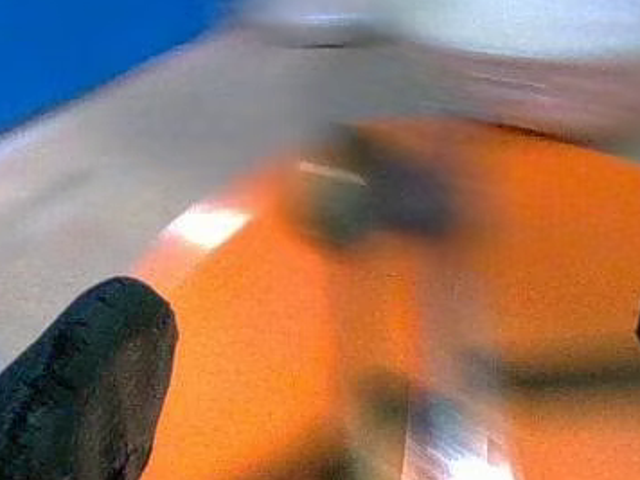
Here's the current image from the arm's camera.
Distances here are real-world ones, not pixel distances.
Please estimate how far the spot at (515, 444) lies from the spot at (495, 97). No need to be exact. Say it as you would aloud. twelve centimetres
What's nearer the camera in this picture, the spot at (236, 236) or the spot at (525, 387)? the spot at (525, 387)
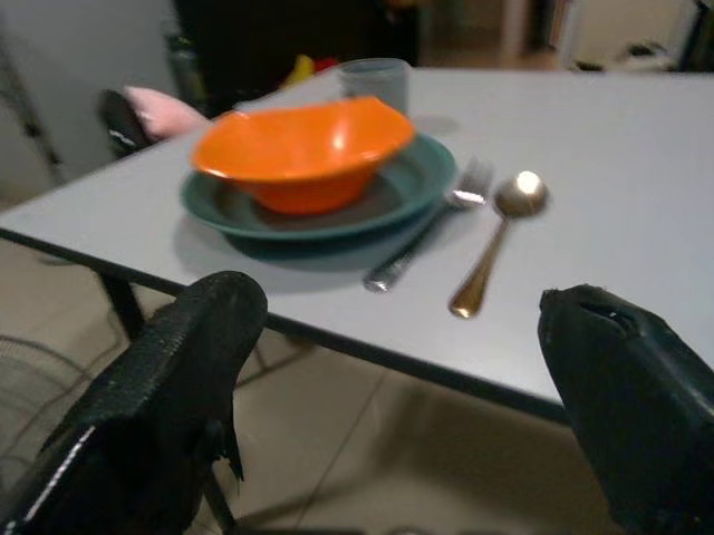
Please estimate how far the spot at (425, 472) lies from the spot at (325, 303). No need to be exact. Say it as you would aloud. seventy-one centimetres
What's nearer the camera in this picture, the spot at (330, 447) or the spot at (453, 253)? the spot at (453, 253)
